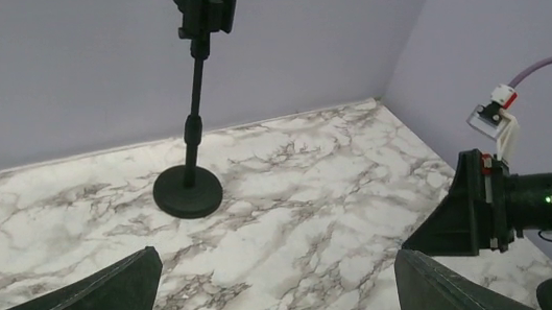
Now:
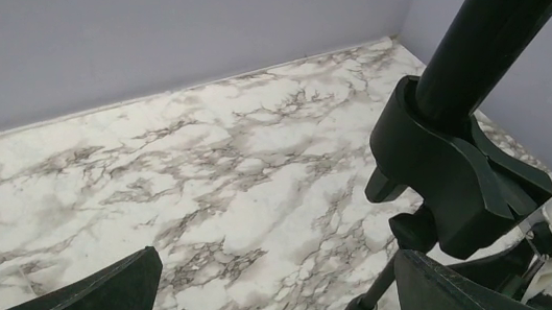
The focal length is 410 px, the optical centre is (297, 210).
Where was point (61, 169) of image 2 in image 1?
[71, 202]
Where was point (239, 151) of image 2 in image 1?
[231, 195]
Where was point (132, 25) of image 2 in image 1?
[145, 81]
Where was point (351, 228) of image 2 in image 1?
[328, 268]
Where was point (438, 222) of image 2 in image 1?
moved
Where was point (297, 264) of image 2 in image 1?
[278, 298]
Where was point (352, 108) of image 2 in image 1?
[336, 160]
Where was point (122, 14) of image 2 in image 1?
[138, 72]
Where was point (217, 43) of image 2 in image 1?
[218, 98]
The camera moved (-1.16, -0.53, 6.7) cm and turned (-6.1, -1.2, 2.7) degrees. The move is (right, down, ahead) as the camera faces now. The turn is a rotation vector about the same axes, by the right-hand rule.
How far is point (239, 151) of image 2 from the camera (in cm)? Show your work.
Match in image 1: (231, 195)
Lens distortion: small
Corrected for the turn = (231, 195) rotated by (6.1, 1.2, -2.7) degrees = (238, 154)
Parallax in y = 154 - 151 = 3 px, too small to triangulate
Depth by eye: about 61.8 cm
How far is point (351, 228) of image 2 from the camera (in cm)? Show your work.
Match in image 1: (328, 268)
Lens distortion: small
Corrected for the turn = (328, 268) rotated by (6.1, 1.2, -2.7) degrees = (338, 222)
Parallax in x = 338 - 351 = -13 px
Pixels from centre = 338 - 297 = 41 px
Depth = (focal length * move right - pixels from centre * move ahead) / parallax = (410 * (-1.16) - 41 * 6.7) / (-13) = (-475.6 - 274.7) / (-13) = -750.3 / (-13) = 57.7 cm
